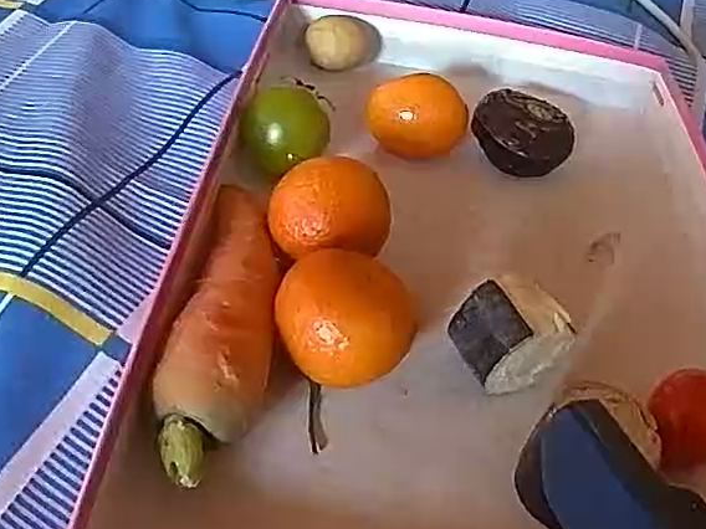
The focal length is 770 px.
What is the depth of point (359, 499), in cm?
18.5
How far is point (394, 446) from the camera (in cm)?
19.8
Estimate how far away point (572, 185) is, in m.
0.289
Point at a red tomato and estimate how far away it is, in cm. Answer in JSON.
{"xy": [689, 404], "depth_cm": 18.4}
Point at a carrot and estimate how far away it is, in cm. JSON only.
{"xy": [213, 370], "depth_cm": 17.8}
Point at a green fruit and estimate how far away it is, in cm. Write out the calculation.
Location: (282, 129)
Edges: (244, 146), (319, 104)
Apparent span = sqrt((319 - 244)^2 + (146 - 104)^2) = 86 px
Actual span ≈ 3.1 cm
Depth = focal length * actual span / apparent span = 770 * 3.1 / 86 = 27.8 cm
